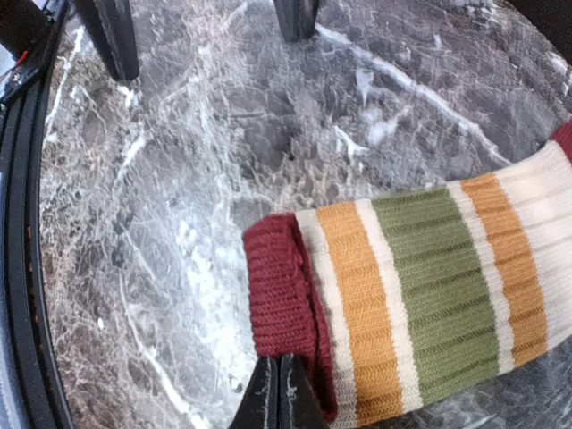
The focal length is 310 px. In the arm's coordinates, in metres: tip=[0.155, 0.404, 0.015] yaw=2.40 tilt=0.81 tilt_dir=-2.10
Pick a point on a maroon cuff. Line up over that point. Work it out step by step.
Maroon cuff: at (287, 313)
Going straight down, the gripper lands at: (283, 366)
Error right in the image ≈ 0.004 m
Error up in the image ≈ 0.020 m
Image right, in the arm's axes = (cos(yaw), sin(yaw)) = (cos(2.40), sin(2.40)) = (-0.737, 0.675)
Image up, in the arm's axes = (-sin(yaw), cos(yaw)) = (-0.675, -0.737)
Move = error right × image right + error up × image up = 0.004 × (-0.737, 0.675) + 0.020 × (-0.675, -0.737) = (-0.016, -0.012) m
New position = tip + move = (0.155, 0.404) + (-0.016, -0.012) = (0.139, 0.392) m
Distance to move = √((-0.016)² + (-0.012)²) = 0.02000 m
Lined up before moving (within 0.02 m)? 0.02000 ≥ 0.02, so no
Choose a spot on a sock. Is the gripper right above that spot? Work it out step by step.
Sock: at (407, 298)
Going straight down, the gripper lands at: (283, 366)
Error right in the image ≈ 0.044 m
Error up in the image ≈ 0.023 m
Image right, in the arm's axes = (cos(yaw), sin(yaw)) = (cos(2.40), sin(2.40)) = (-0.737, 0.675)
Image up, in the arm's axes = (-sin(yaw), cos(yaw)) = (-0.675, -0.737)
Move = error right × image right + error up × image up = 0.044 × (-0.737, 0.675) + 0.023 × (-0.675, -0.737) = (-0.048, 0.013) m
New position = tip + move = (0.155, 0.404) + (-0.048, 0.013) = (0.107, 0.417) m
Distance to move = √((-0.048)² + 0.013²) = 0.050 m
Lined up (within 0.02 m)? 0.050 ≥ 0.02, so no
